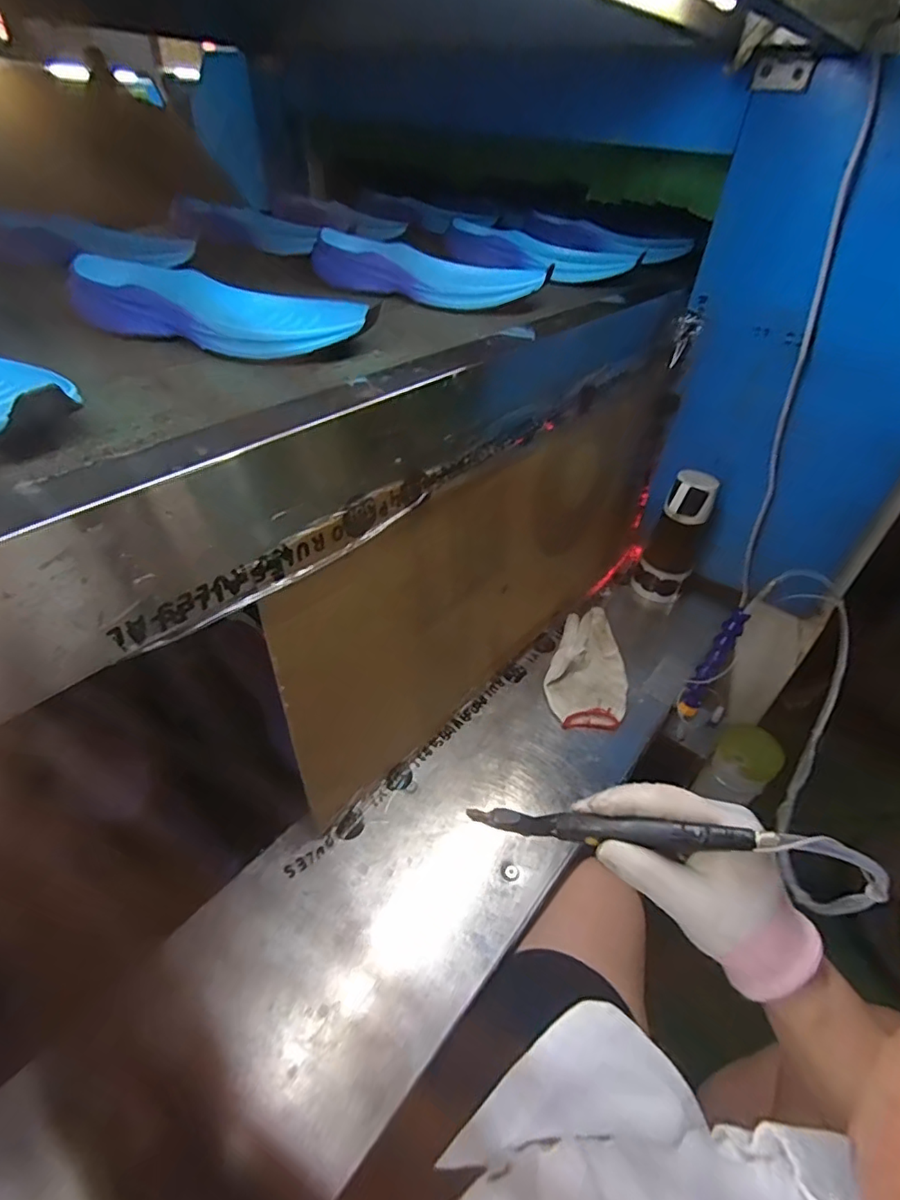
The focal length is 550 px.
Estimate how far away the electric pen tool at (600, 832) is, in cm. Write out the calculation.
Opposite edges: (466, 810), (769, 844)
Physical size across the line of sight ≈ 16.9 cm
Apparent size = √((769 - 466)² + (844 - 810)²) = 305 px
Distance from the camera = focal length · physical size / apparent size = 550 · 16.9 / 305 = 30.5 cm
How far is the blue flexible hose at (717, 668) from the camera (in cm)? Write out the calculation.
Opposite edges: (747, 609), (681, 717)
Physical size across the line of sight ≈ 15.6 cm
Apparent size = √((747 - 681)² + (717 - 609)²) = 127 px
Distance from the camera = focal length · physical size / apparent size = 550 · 15.6 / 127 = 67.6 cm
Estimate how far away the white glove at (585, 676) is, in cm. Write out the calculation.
Opposite edges: (593, 606), (593, 730)
Physical size across the line of sight ≈ 16.2 cm
Apparent size = 730 - 606 = 124 px
Distance from the camera = focal length · physical size / apparent size = 550 · 16.2 / 124 = 71.9 cm
